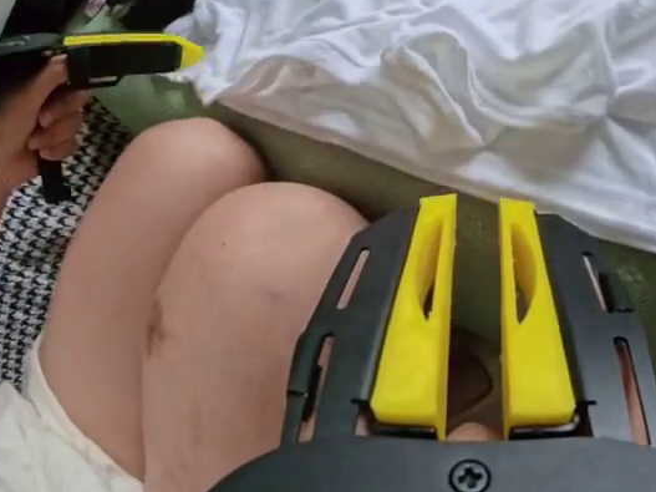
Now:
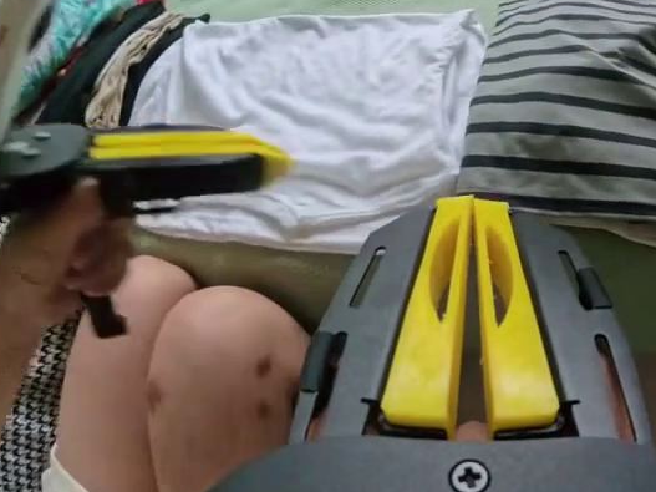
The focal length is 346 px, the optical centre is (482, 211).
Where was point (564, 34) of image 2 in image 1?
out of view
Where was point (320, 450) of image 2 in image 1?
on the gripper
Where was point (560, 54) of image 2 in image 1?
out of view
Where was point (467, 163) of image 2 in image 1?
out of view
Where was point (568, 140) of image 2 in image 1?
out of view
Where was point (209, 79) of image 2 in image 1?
out of view
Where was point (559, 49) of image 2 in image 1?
out of view
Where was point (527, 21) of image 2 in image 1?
out of view
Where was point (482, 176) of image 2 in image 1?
out of view
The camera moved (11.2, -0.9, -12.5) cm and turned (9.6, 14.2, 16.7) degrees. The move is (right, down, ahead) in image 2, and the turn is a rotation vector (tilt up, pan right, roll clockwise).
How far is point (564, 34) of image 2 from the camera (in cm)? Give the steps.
Same point in image 1: out of view, so can't triangulate
Depth: about 36.6 cm
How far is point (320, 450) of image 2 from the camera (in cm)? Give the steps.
Same point in image 1: it moves with the camera, so can't triangulate
Depth: about 4.6 cm
